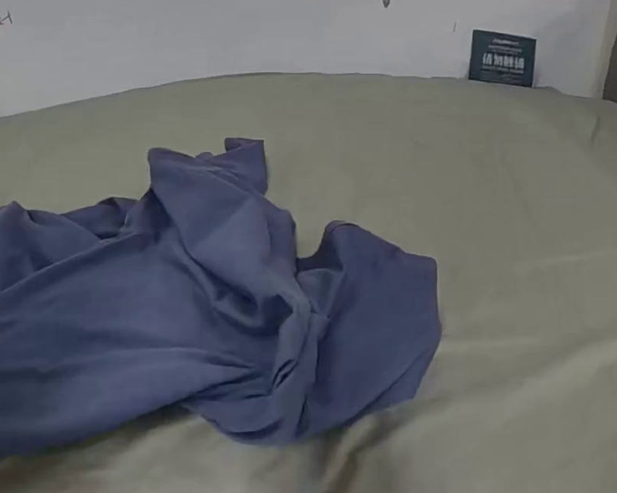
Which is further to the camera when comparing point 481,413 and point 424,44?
point 424,44

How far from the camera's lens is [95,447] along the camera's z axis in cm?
23.1

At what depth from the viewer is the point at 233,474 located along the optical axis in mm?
218

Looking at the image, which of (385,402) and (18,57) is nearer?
(385,402)

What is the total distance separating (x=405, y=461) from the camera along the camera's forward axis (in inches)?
8.72

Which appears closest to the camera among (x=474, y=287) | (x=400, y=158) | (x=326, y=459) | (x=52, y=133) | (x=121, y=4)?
(x=326, y=459)

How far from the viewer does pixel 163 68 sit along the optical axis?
1048 millimetres

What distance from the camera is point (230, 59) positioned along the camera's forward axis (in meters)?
1.044

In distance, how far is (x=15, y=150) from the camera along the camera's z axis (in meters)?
0.710

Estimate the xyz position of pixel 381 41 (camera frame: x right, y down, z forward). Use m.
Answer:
(0.172, -0.516, 1.024)

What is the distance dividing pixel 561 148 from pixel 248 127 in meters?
0.471

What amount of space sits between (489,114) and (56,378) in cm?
74.4

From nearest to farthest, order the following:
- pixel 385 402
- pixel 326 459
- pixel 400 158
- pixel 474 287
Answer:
pixel 326 459, pixel 385 402, pixel 474 287, pixel 400 158

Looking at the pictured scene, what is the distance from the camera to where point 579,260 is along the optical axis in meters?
0.367

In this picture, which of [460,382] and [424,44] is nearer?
[460,382]

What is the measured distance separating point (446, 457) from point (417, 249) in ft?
0.652

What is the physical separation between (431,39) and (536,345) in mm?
952

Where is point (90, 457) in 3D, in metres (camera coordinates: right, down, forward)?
(-0.136, 0.122, 0.225)

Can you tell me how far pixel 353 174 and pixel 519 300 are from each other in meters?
0.249

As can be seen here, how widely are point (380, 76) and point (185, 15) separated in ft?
1.609

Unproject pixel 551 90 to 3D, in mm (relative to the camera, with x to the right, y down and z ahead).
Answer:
(618, -434, 1005)

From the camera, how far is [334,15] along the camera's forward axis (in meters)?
0.989

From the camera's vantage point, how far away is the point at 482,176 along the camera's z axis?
0.503 metres
